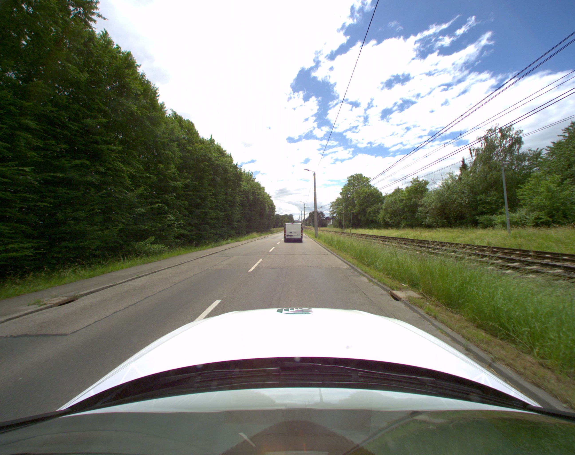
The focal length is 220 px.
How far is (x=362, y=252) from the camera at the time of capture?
354 inches

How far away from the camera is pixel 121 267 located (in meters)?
9.23

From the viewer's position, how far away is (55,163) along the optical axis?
8358 millimetres

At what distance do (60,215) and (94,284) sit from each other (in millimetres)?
5257

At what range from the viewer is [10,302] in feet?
16.1

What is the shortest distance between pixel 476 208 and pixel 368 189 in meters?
40.6

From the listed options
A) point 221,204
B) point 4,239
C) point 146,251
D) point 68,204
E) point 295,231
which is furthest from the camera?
point 221,204

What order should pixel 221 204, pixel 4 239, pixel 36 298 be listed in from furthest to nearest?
pixel 221 204 → pixel 4 239 → pixel 36 298

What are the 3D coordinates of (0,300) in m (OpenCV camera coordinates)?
(-7.20, 1.81, 5.32)

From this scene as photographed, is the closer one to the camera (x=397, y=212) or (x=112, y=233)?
(x=112, y=233)

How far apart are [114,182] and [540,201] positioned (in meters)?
34.0

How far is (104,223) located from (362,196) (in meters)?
57.1

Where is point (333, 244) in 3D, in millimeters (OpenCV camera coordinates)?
(3075, 1281, 15654)

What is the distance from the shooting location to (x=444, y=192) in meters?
30.4

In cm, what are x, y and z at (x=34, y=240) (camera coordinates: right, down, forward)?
(-941, 53, 788)

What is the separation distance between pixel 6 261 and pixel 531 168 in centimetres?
4469

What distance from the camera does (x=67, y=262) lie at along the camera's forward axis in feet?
30.0

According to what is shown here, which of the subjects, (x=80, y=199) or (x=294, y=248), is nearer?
(x=80, y=199)

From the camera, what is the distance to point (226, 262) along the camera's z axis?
9.86 m

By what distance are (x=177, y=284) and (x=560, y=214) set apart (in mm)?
30204

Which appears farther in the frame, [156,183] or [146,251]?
[156,183]

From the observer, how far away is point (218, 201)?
81.0 ft

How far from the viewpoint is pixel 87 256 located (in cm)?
1057
